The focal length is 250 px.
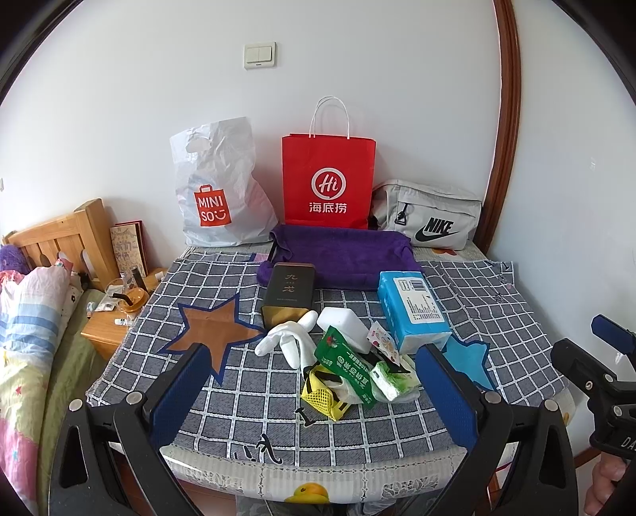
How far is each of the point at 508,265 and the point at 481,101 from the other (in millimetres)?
555

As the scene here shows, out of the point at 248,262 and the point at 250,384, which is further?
the point at 248,262

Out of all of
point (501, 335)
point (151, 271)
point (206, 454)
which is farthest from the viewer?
point (151, 271)

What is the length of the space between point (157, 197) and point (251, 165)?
439 mm

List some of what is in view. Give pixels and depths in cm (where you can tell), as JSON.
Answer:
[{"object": "dark tin", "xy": [288, 292], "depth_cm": 39.2}, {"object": "wooden nightstand", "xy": [103, 326]}, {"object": "red paper bag", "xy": [328, 185], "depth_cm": 57.9}, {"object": "checked cloth", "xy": [247, 389], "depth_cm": 31.0}, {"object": "grey Nike pouch", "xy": [429, 220], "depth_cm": 60.9}, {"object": "purple cloth tray", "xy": [342, 254], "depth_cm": 59.2}]

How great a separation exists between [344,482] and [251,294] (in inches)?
14.43

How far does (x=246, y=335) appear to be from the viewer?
392mm

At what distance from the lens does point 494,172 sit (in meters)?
0.631

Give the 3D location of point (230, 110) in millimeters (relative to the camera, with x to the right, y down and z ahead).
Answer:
(-235, -467, 542)

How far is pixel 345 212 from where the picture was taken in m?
0.622

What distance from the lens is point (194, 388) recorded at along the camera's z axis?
0.283ft

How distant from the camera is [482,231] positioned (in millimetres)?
759

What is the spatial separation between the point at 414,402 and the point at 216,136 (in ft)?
1.962

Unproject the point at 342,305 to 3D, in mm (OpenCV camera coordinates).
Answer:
(53, 55, 458)

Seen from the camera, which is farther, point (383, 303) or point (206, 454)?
point (383, 303)

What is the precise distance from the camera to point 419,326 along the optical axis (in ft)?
1.129

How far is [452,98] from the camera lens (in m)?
0.516

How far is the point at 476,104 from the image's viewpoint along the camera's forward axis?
1.692ft
